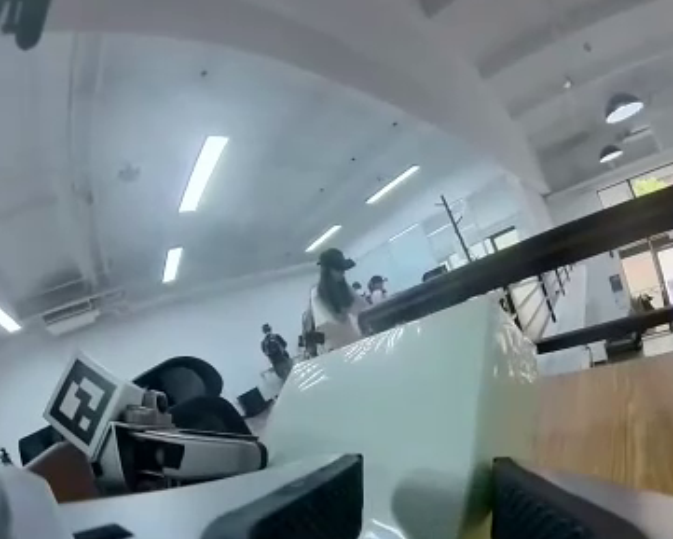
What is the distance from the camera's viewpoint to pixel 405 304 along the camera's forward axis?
2.471ft

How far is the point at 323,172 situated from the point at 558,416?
225.22 inches

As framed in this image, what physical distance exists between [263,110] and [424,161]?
3373 millimetres

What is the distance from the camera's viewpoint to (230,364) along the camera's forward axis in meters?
5.910

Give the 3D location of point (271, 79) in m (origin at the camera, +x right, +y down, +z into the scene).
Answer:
(-0.852, -2.189, 3.201)

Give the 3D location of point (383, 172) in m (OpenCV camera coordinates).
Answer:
(0.908, -2.071, 5.974)

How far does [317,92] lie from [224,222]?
2968 millimetres

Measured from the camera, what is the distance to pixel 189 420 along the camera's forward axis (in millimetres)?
680

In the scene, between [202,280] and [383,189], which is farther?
[202,280]

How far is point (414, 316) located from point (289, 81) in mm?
3617

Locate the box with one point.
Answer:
(398, 388)

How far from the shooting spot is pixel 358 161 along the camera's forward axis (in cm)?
563.9

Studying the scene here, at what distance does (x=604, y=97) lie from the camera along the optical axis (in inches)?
149.68

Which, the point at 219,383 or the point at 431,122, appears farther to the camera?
the point at 431,122

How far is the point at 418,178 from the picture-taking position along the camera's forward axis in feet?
19.358

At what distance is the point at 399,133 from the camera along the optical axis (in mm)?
5066

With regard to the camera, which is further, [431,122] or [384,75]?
[431,122]

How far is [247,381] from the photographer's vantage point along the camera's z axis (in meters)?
5.981
